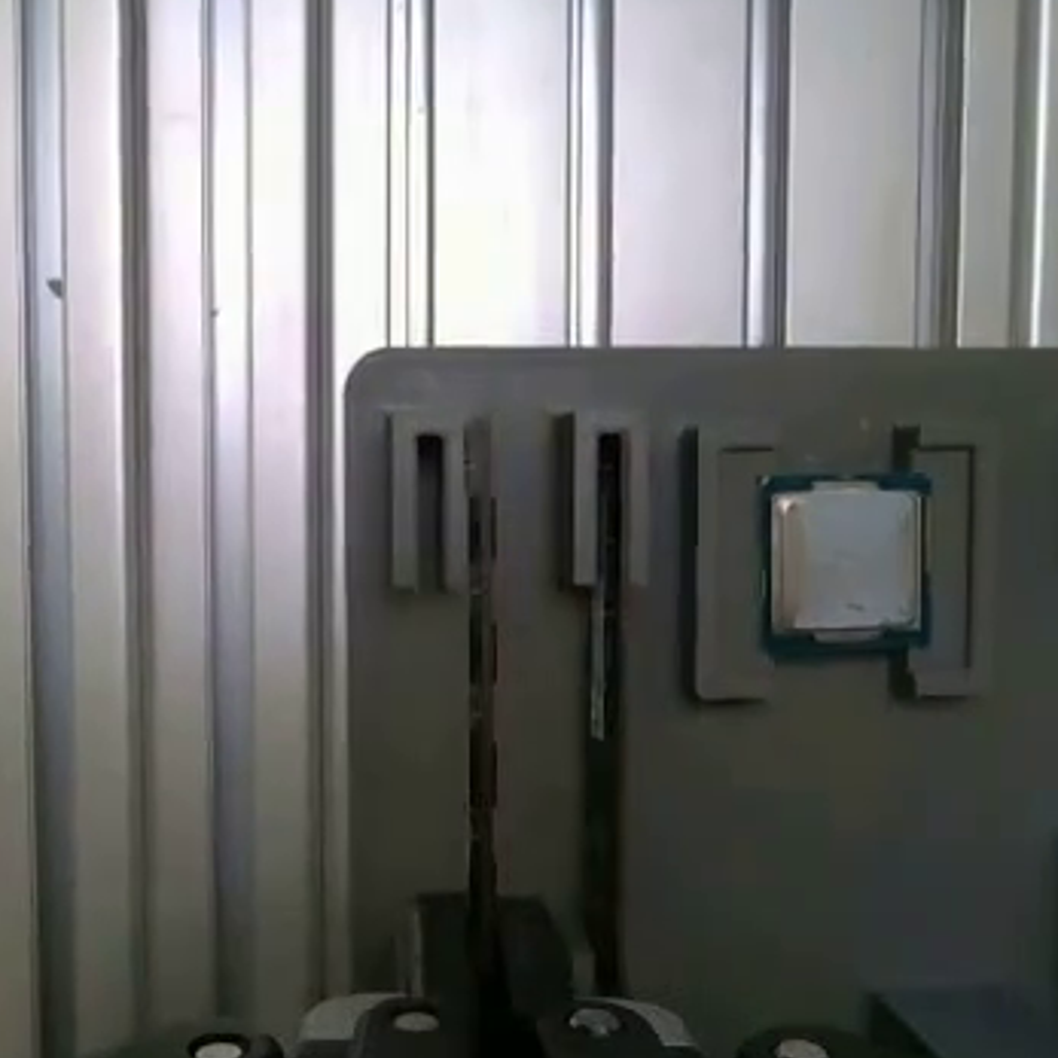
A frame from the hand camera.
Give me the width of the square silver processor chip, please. Roughly 3.2 cm.
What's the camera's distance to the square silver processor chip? Roughly 24.8 cm.
